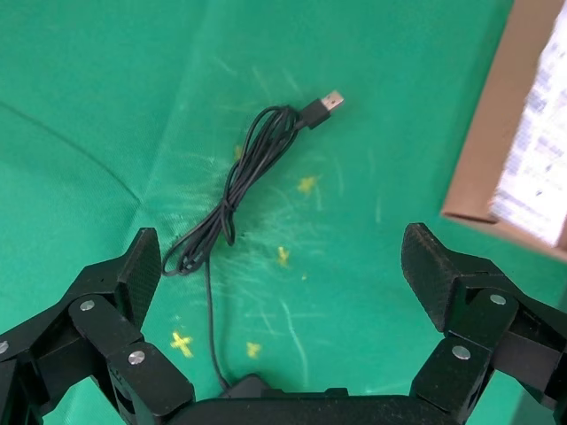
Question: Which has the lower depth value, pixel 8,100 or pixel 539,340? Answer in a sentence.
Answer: Of pixel 8,100 and pixel 539,340, the shallower in depth is pixel 539,340.

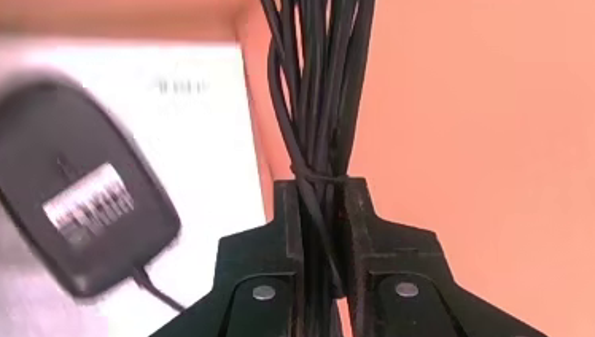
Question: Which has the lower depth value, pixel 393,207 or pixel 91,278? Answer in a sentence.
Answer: Of pixel 393,207 and pixel 91,278, the shallower in depth is pixel 91,278.

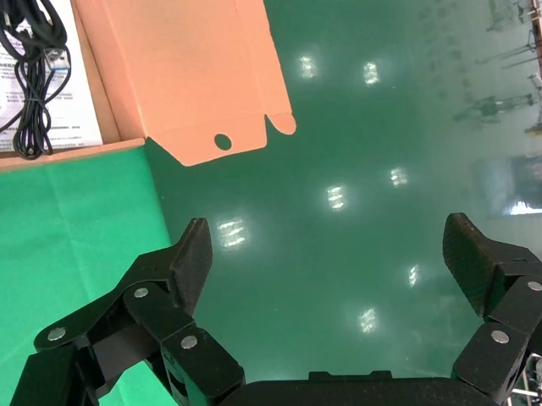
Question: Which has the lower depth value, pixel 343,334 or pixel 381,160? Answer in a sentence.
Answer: Of pixel 343,334 and pixel 381,160, the shallower in depth is pixel 343,334.

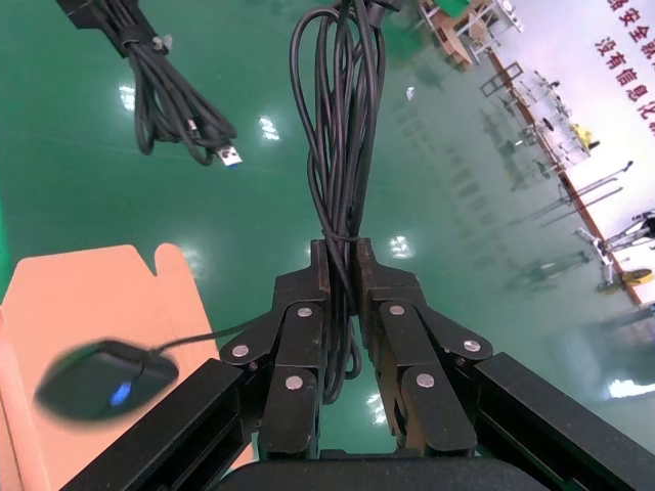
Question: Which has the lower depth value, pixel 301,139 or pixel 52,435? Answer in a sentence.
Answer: Of pixel 301,139 and pixel 52,435, the shallower in depth is pixel 52,435.

